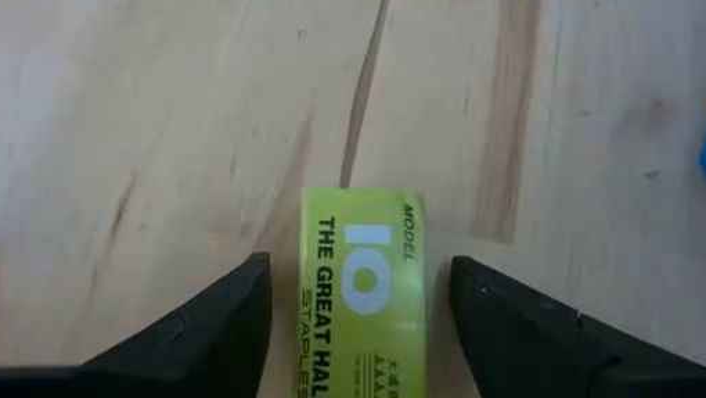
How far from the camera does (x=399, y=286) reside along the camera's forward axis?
97 millimetres

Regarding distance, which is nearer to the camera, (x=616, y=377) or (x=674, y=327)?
(x=616, y=377)

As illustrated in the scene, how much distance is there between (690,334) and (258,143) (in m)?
0.129

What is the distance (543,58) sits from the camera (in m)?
0.145

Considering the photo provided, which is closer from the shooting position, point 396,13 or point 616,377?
point 616,377

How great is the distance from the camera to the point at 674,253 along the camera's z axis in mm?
131

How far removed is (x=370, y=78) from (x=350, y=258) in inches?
2.64

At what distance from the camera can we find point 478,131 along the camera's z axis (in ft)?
0.451

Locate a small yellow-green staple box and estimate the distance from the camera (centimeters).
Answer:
(360, 311), 9.5 centimeters

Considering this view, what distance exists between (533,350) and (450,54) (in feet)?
0.327

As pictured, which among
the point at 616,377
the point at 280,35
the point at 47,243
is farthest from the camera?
the point at 280,35

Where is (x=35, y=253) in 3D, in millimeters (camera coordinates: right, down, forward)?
(-86, 15, 115)

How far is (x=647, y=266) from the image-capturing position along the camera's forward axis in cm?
12.9

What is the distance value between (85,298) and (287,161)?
6.6 centimetres

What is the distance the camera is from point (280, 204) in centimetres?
12.6

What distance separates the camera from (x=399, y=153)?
133mm

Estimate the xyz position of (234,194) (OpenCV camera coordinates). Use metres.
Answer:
(-0.034, -0.001, 0.126)

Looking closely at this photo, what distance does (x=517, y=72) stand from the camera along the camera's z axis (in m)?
0.144
